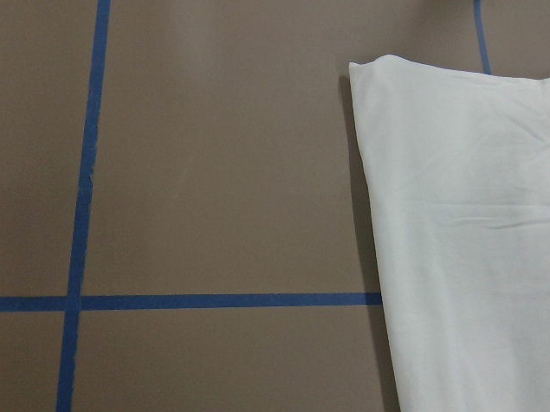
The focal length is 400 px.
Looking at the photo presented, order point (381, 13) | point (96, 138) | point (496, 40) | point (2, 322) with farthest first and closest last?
point (496, 40)
point (381, 13)
point (96, 138)
point (2, 322)

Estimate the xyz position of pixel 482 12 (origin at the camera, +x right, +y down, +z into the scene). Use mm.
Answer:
(240, -225, 467)

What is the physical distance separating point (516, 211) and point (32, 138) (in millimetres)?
438

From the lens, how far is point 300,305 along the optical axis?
31.8 centimetres

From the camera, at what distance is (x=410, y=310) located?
34.0cm

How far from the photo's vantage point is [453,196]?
38.6cm

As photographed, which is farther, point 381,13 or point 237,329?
point 381,13

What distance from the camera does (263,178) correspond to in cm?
33.8

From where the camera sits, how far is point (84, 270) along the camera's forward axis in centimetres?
28.3

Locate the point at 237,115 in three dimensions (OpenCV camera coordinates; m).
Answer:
(-0.032, -0.078, 0.346)

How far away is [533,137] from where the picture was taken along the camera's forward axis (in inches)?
17.19

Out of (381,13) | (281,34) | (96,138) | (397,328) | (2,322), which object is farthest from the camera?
(381,13)

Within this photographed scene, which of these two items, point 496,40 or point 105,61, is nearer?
point 105,61

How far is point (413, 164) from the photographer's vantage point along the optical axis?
1.258ft

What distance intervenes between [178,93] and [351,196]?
17.2 centimetres

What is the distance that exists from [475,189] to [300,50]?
0.217 metres

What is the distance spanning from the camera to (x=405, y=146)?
38.7 cm

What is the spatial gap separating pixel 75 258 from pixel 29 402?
9.4cm

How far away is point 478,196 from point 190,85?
291 millimetres

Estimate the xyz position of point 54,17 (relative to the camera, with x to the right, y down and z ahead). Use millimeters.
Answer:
(-179, -153, 325)

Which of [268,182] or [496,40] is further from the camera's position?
[496,40]

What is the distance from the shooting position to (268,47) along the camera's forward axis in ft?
1.225

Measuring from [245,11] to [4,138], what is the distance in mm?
231
